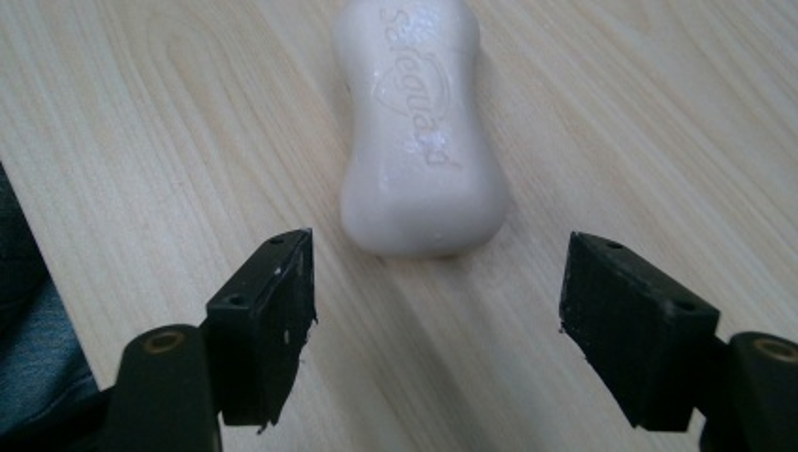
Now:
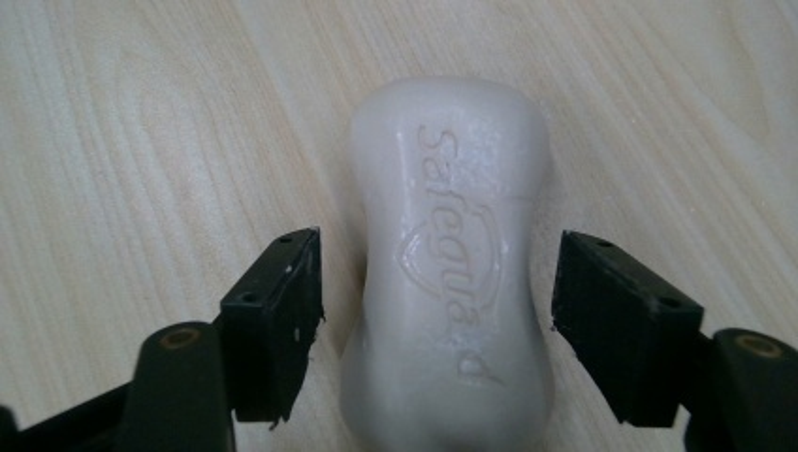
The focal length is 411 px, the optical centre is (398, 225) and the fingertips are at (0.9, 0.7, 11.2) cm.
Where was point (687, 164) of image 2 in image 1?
[593, 52]
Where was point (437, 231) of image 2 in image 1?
[401, 73]
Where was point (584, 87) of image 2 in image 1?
[506, 7]
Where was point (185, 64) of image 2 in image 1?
[200, 17]
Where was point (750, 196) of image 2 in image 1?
[644, 70]
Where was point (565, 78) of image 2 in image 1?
[492, 3]
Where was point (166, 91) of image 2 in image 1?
[187, 38]
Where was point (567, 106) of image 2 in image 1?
[496, 21]
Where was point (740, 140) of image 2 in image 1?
[629, 33]
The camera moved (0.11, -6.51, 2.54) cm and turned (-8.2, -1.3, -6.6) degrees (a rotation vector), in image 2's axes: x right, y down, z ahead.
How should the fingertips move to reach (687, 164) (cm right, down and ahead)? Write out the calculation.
Same point in image 1: (593, 52)
Lens distortion: small
Without the rotation = (593, 52) rotated by (8.2, 1.3, 6.6) degrees = (643, 2)
Disparity in y = 2 − 164 = -162 px
Pixels from centre = 2 − 225 = -223 px
Depth = (focal length × move down − pixels from centre × move ahead) / disparity = (411 × (-6.51) − (-223) × 2.54) / (-162) = (-2675.61 − (-566.42)) / (-162) = -2109.19 / (-162) = 13.0 cm
Right of the camera ≈ 9.3 cm
Down from the camera ≈ -1.9 cm
Offset = (right, down, depth) − fingertips = (9.3, -1.9, 13.0) − (0.9, 0.7, 11.2) = (8.4, -2.6, 1.8) cm
Between the fingers? no
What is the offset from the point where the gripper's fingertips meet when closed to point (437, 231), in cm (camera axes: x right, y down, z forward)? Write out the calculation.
Same point in image 1: (401, 73)
Lens distortion: small
Without the rotation = (401, 73) rotated by (8.2, 1.3, 6.6) degrees = (433, 4)
Disparity in y = 4 − 231 = -227 px
Pixels from centre = 4 − 225 = -221 px
Depth = (focal length × move down − pixels from centre × move ahead) / disparity = (411 × (-6.51) − (-221) × 2.54) / (-227) = (-2675.61 − (-561.34)) / (-227) = -2114.27 / (-227) = 9.3 cm
Right of the camera = (x − centre x) × depth / focal length = (437 − 398) × 9.3 / 411 = 0.9 cm
Down from the camera = (y − centre y) × depth / focal length = (231 − 225) × 9.3 / 411 = 0.1 cm
Offset = (right, down, depth) − fingertips = (0.9, 0.1, 9.3) − (0.9, 0.7, 11.2) = (0.0, -0.6, -1.9) cm
Between the fingers? maybe
